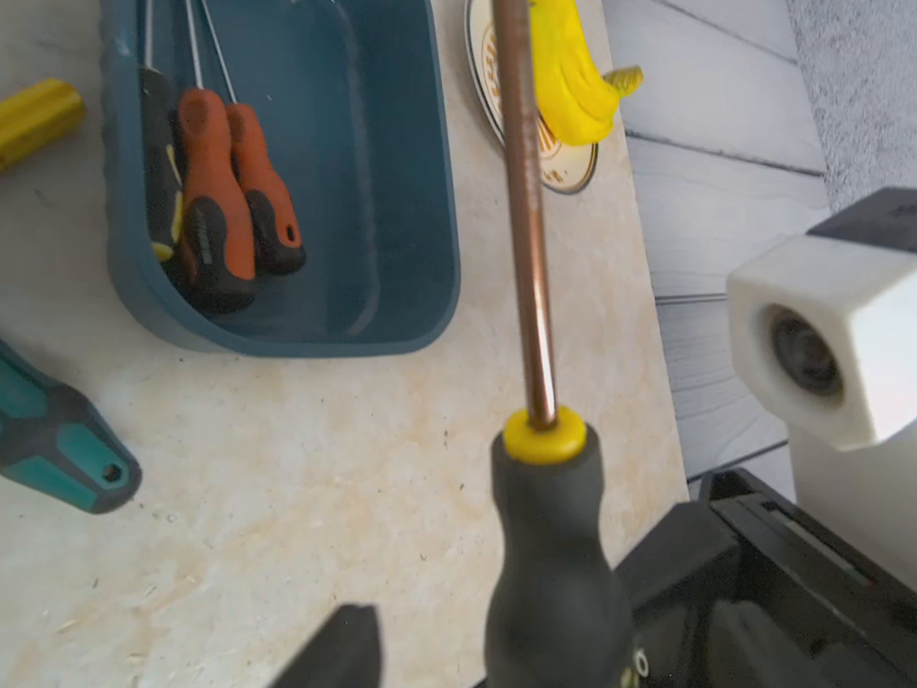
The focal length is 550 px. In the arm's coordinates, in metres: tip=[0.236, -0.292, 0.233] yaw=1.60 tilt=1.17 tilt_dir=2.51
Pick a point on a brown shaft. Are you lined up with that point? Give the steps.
Brown shaft: at (513, 2)
Where the gripper would land if lowered vertically: (529, 618)
Error right in the picture ≈ -0.049 m
Error up in the picture ≈ 0.067 m
Picture right, in the arm's axes = (cos(yaw), sin(yaw)) = (cos(1.60), sin(1.60)) = (-0.029, 1.000)
Picture up, in the arm's axes = (-sin(yaw), cos(yaw)) = (-1.000, -0.029)
Move = error right · picture right + error up · picture up = -0.049 · (-0.029, 1.000) + 0.067 · (-1.000, -0.029) = (-0.066, -0.051) m
New position = tip + move = (0.236, -0.292) + (-0.066, -0.051) = (0.170, -0.343) m
Length of the move = √((-0.066)² + (-0.051)²) = 0.083 m
Lined up (within 0.02 m)? 0.083 ≥ 0.02, so no
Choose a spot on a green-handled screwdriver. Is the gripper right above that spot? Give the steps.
Green-handled screwdriver: at (34, 429)
Where the gripper would land if lowered vertically: (529, 618)
Error right in the picture ≈ -0.027 m
Error up in the picture ≈ 0.043 m
Picture right, in the arm's axes = (cos(yaw), sin(yaw)) = (cos(1.60), sin(1.60)) = (-0.029, 1.000)
Picture up, in the arm's axes = (-sin(yaw), cos(yaw)) = (-1.000, -0.029)
Move = error right · picture right + error up · picture up = -0.027 · (-0.029, 1.000) + 0.043 · (-1.000, -0.029) = (-0.042, -0.028) m
New position = tip + move = (0.236, -0.292) + (-0.042, -0.028) = (0.194, -0.320) m
Length of the move = √((-0.042)² + (-0.028)²) = 0.050 m
Lined up (within 0.02 m)? 0.050 ≥ 0.02, so no
